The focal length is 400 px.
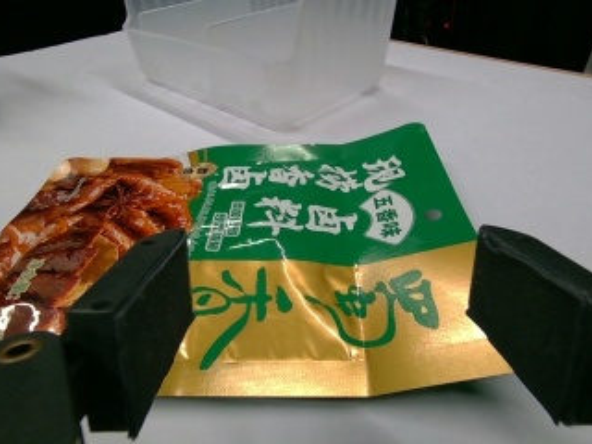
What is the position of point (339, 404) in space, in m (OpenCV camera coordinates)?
(0.015, 0.062, 0.136)

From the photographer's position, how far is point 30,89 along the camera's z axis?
0.398m

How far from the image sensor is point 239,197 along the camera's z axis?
0.677 ft

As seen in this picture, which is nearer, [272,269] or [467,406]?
[467,406]

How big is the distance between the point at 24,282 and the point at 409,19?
188.8 cm

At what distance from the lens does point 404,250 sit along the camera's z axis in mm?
167

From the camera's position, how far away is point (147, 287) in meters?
0.070

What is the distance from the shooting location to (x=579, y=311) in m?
0.065

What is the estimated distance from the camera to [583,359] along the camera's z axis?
6.5 centimetres

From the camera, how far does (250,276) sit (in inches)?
6.46

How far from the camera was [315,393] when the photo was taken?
0.133 meters

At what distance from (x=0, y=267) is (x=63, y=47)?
1.484 ft

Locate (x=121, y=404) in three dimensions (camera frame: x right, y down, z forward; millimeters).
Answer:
(-28, 29, 63)

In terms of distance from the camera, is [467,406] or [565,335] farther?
[467,406]

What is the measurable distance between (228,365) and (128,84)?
0.351 m

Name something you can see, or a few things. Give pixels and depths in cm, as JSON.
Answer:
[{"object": "pouch", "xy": [276, 250], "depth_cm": 17.3}]

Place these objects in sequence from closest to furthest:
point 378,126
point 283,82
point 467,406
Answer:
point 467,406 < point 283,82 < point 378,126

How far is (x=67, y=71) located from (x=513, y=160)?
449 mm
